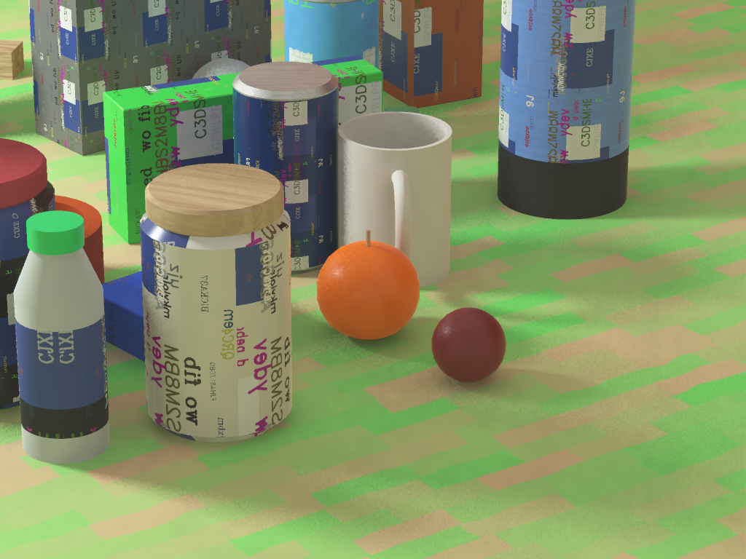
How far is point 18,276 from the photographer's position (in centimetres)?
138.1

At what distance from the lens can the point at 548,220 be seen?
5.493 ft

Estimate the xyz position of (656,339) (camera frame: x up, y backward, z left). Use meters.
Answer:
(-0.036, -1.501, -0.169)

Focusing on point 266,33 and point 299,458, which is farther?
point 266,33

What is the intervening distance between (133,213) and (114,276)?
0.189 ft

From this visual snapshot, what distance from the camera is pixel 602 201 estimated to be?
5.506ft

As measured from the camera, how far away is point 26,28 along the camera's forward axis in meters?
2.055

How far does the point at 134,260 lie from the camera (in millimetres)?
1608

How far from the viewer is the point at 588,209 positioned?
1.675 meters

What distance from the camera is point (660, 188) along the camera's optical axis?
172.7cm

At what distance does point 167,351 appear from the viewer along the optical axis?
1.357m

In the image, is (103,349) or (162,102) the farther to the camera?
(162,102)

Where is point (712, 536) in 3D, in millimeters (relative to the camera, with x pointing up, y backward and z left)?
(-131, -1281, -173)

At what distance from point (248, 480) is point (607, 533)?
7.65 inches

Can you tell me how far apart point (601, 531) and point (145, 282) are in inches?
11.06

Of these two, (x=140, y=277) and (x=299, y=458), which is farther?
(x=140, y=277)

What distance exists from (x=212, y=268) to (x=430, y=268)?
270 mm
